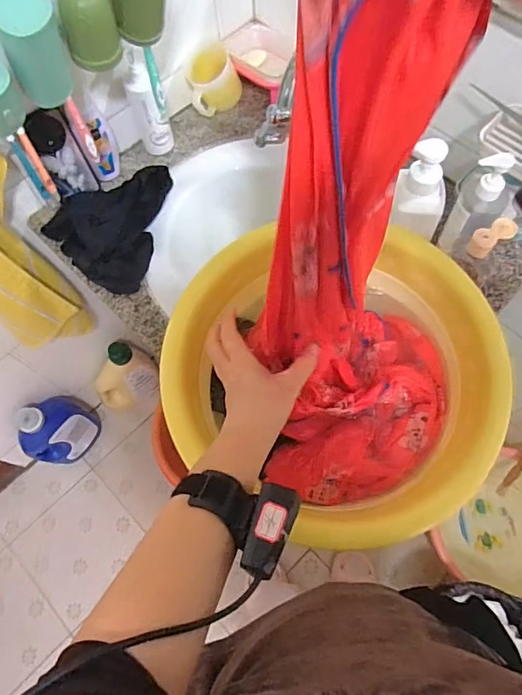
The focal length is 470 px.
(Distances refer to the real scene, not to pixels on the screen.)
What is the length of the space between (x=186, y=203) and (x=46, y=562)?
1.122 m

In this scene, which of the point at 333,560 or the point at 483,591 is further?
the point at 333,560

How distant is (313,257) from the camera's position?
338 millimetres

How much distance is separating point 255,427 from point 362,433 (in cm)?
19.6

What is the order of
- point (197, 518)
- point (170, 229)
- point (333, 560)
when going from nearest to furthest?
point (197, 518) < point (170, 229) < point (333, 560)

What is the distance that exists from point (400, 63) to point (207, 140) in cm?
76.8

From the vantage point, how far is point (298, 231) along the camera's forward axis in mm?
316

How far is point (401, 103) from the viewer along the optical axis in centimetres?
22.0

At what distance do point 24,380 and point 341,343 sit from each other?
951 millimetres

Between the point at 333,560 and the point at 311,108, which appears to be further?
the point at 333,560

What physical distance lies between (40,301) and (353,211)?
2.469 ft

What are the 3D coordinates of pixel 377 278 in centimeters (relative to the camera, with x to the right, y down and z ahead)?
(16.0, -9.4, 63.9)

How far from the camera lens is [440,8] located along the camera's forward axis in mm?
180

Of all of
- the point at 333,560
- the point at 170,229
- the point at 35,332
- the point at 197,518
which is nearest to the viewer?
the point at 197,518

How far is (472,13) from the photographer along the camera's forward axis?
185 millimetres

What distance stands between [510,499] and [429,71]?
1393mm

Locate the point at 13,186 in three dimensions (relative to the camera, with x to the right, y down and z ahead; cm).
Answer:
(-41.0, -26.7, 77.6)

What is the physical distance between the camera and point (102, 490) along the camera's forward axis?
1.387 metres

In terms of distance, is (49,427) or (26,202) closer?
(26,202)

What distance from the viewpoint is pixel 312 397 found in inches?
21.35

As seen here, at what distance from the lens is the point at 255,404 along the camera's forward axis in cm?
44.4

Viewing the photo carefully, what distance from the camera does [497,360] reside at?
1.710 feet

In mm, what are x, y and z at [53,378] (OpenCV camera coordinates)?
(-550, 82, 1240)
